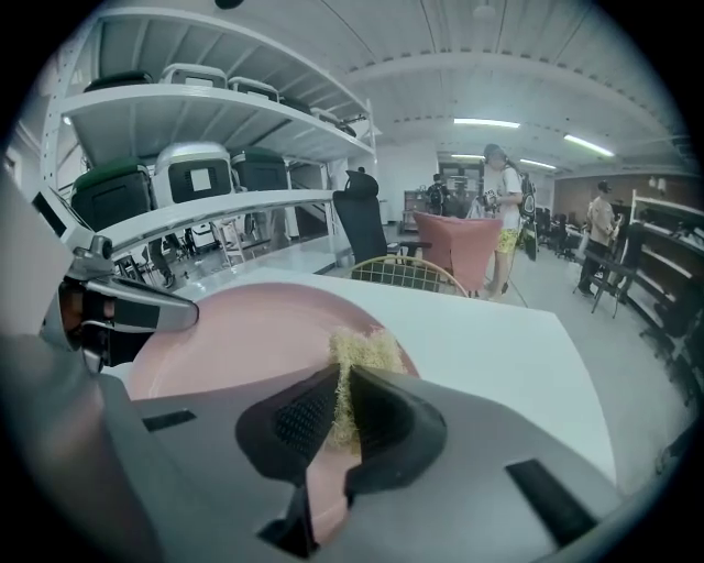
Can you tell how far the sponge at (x=363, y=350) is from the camera?
=> 120 mm
Could you estimate how far point (x=296, y=404) is from the camera?
=> 61 mm
farther from camera: point (x=397, y=203) than point (x=234, y=269)?
=> Yep
From this vantage point, how far off is point (x=373, y=155)?
=> 1315 mm
Give me the direct distance from the sponge at (x=363, y=350) to point (x=296, y=404).
=> 67 mm
Is point (x=475, y=302) nearer than 500 mm to the camera or not?
=> Yep
